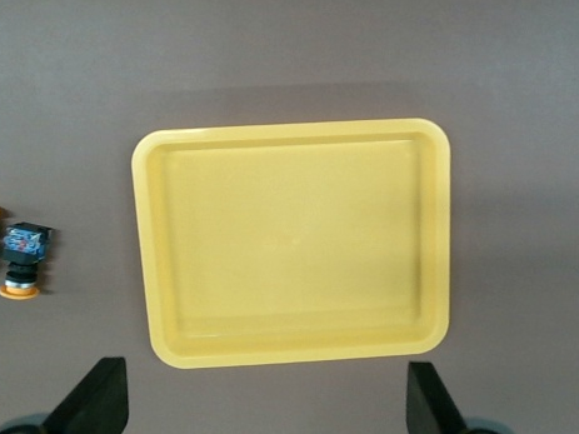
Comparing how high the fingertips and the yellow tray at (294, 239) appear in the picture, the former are lower.
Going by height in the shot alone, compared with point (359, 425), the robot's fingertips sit higher.
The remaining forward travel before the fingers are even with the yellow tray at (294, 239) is 15 inches.
